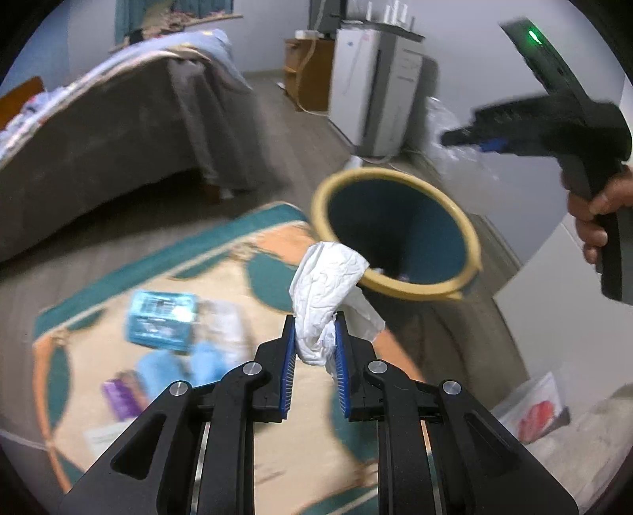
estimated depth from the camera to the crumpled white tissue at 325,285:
12.3 cm.
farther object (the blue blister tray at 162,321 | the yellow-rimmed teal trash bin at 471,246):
The yellow-rimmed teal trash bin.
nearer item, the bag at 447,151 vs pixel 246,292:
The bag at 447,151.
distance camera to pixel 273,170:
85.8 cm.
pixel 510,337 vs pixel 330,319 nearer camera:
Pixel 330,319.
